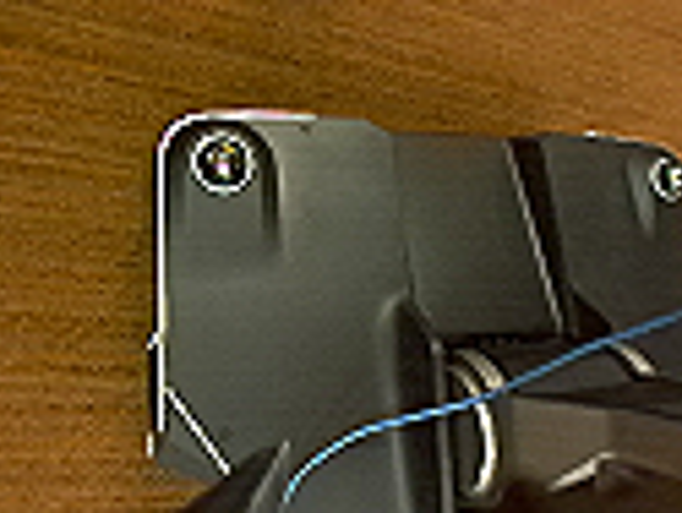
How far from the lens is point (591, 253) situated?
548 millimetres

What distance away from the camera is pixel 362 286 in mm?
462

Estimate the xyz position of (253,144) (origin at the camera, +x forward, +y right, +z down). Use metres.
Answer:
(0.462, -0.081, -0.104)

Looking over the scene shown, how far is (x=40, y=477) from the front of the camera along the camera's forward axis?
0.53 m

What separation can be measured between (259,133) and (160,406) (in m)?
0.26

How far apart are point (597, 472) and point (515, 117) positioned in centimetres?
50.4

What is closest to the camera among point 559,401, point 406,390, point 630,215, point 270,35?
point 559,401

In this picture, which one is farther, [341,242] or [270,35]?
[270,35]

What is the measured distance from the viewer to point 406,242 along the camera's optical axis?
52.1 cm

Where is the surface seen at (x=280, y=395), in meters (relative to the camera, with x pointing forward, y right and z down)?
(0.421, -0.051, 0.118)

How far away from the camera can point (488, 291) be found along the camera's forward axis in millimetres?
531

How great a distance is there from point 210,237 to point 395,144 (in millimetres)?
246

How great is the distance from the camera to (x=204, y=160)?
441mm

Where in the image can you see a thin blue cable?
(559, 362)

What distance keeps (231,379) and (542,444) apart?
247mm

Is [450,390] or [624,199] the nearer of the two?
[450,390]

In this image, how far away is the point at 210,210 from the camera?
1.459 ft

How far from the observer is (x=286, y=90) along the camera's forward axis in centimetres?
69.7
